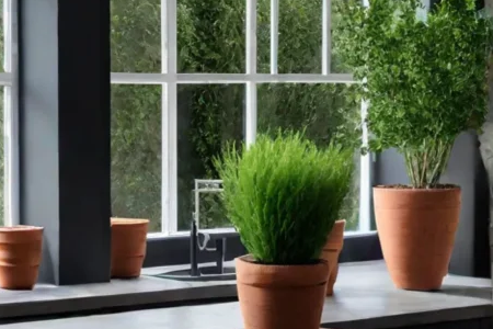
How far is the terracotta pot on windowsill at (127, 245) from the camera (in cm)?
531.4
